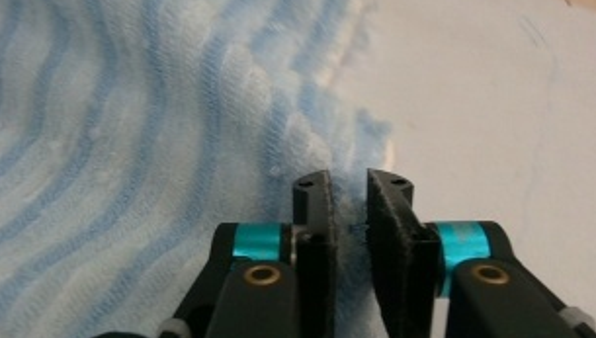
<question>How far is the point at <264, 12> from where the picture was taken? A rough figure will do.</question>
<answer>I'd say 6in.</answer>
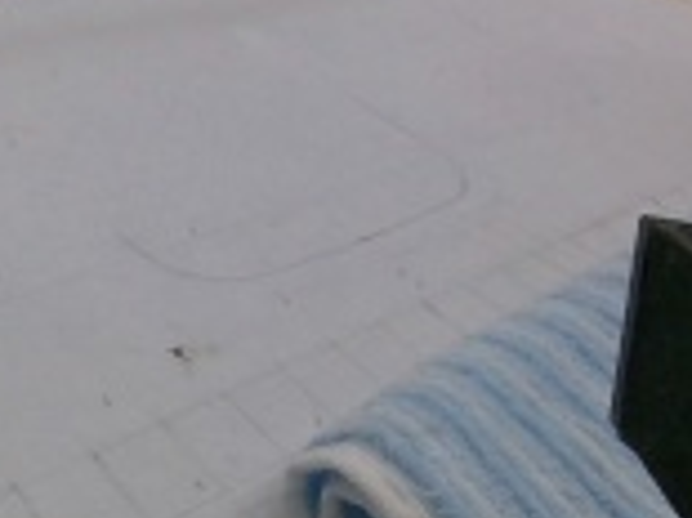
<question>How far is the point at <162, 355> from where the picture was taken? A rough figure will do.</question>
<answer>I'd say 10in.</answer>
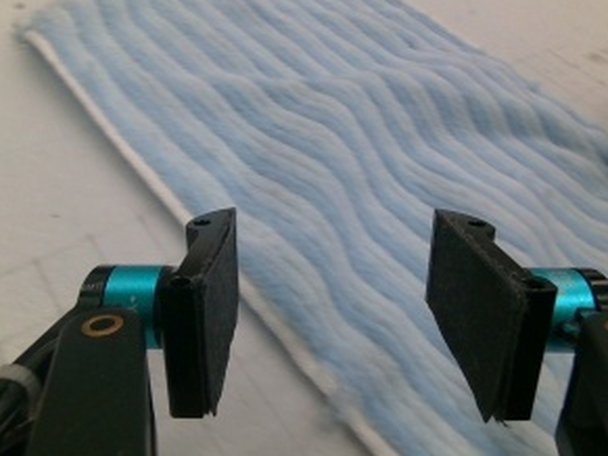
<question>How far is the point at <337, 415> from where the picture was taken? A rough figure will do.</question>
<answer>I'd say 6in.</answer>
